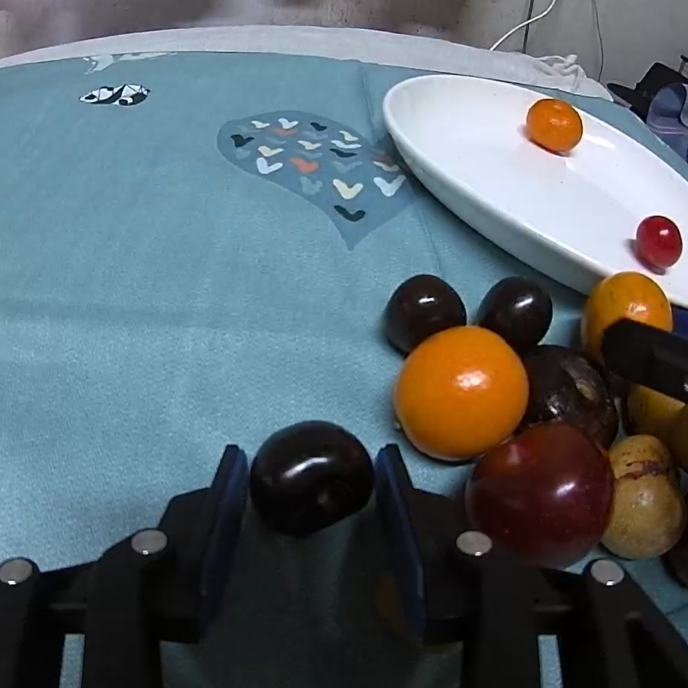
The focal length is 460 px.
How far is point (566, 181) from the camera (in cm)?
26.0
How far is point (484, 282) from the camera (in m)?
0.182
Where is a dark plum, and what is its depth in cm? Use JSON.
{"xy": [311, 478], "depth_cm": 10.3}
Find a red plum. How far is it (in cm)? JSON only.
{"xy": [540, 492], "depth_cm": 9.1}
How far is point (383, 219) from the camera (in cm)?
20.2
